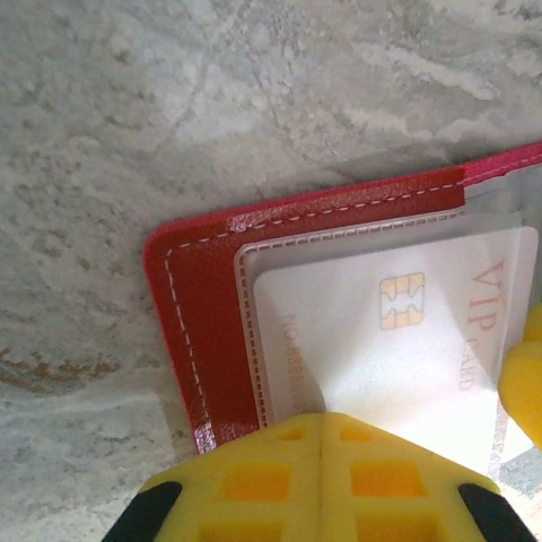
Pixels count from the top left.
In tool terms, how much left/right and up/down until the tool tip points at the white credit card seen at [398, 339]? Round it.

2cm right / 2cm up

